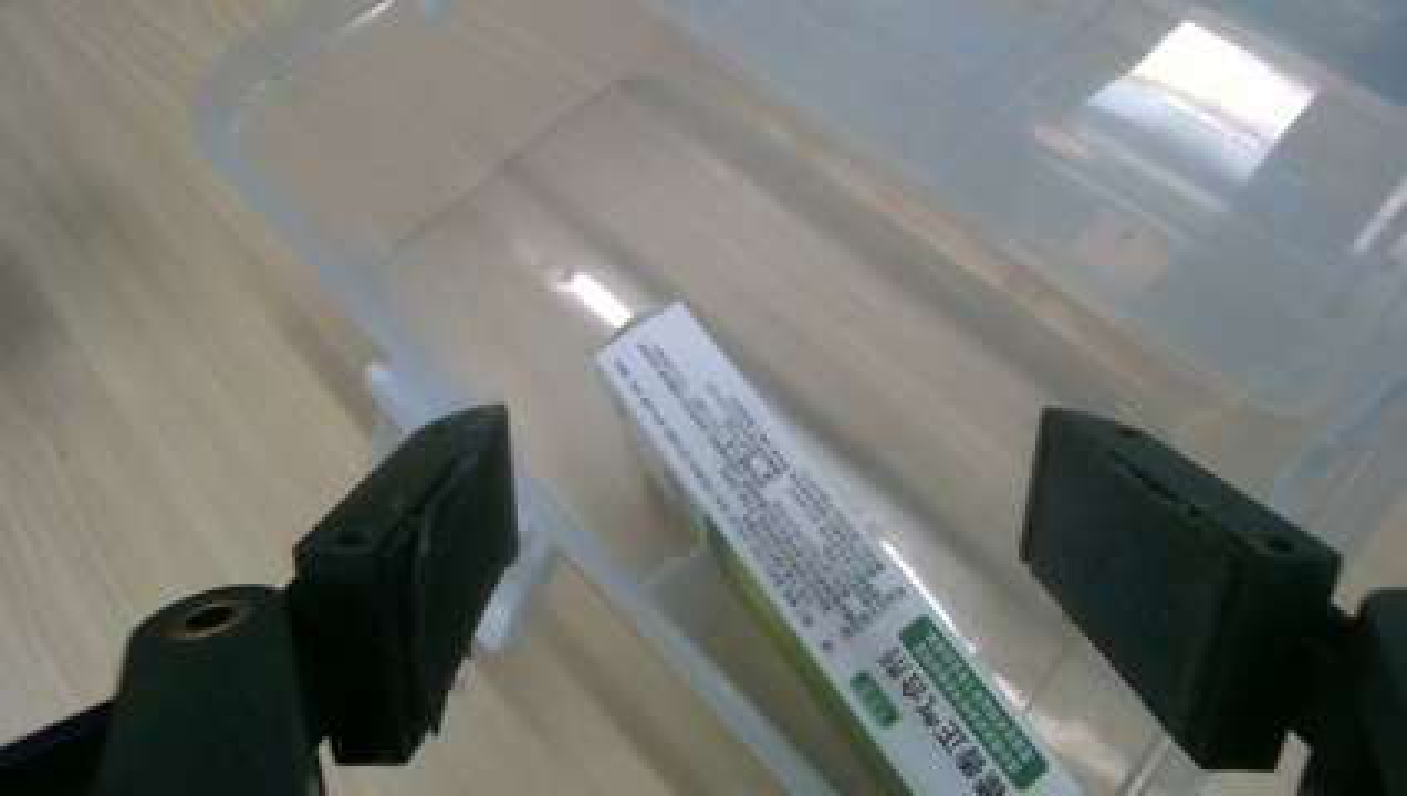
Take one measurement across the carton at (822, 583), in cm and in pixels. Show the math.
Real size: about 2.6 cm
Opposite edges: (780, 617), (874, 542)
Apparent size = sqrt((874 - 780)^2 + (617 - 542)^2) = 120 px
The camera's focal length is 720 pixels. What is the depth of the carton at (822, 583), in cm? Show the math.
Distance = focal length * real size / apparent size = 720 * 2.6 / 120 = 15.6 cm
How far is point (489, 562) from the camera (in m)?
0.089
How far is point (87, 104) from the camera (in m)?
0.377
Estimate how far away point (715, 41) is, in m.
0.363
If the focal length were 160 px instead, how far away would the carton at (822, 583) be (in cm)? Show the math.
Distance = focal length * real size / apparent size = 160 * 2.6 / 120 = 3.5 cm
